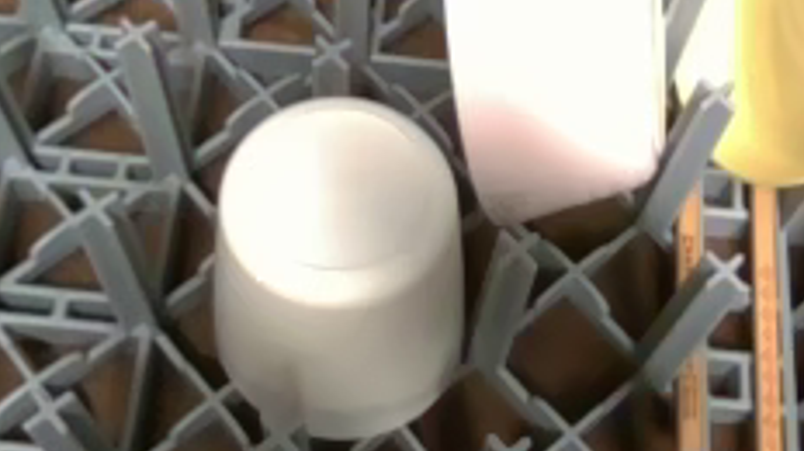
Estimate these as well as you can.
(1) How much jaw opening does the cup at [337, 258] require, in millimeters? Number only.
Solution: 61
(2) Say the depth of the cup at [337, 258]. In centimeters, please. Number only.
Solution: 26.5
